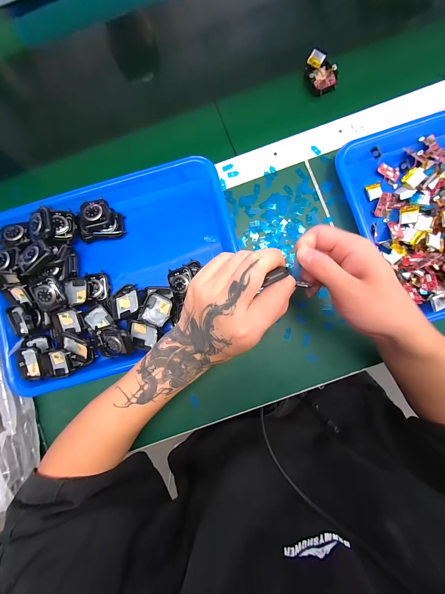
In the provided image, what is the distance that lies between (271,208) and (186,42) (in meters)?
2.633

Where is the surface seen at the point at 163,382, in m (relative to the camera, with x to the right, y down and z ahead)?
(-0.057, 0.083, 0.211)

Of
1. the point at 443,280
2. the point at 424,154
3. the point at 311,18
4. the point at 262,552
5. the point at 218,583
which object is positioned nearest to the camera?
the point at 218,583

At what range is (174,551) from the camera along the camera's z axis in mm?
227

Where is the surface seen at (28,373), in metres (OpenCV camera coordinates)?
(-0.257, 0.101, 0.287)

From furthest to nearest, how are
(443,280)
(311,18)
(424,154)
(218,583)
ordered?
(311,18) > (424,154) > (443,280) > (218,583)

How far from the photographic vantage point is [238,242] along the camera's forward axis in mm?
311

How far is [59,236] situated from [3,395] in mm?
213

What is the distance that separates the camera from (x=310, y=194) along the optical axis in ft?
1.014

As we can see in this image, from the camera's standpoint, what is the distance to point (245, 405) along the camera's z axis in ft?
0.981

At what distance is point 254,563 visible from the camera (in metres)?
0.197

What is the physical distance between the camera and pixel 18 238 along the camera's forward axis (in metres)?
0.295

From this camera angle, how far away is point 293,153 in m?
0.312

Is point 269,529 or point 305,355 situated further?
point 305,355

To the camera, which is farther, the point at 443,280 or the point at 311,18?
the point at 311,18

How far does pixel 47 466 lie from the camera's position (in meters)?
0.222

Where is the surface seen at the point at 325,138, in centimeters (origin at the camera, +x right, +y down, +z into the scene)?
(14.8, -22.7, 31.2)

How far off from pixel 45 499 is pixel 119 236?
0.295 m

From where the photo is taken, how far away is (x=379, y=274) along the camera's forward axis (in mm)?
178

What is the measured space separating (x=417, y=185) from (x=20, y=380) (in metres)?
0.586

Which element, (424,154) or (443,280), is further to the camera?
(424,154)

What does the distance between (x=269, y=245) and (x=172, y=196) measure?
0.156 meters

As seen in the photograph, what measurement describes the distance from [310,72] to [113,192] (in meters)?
0.337
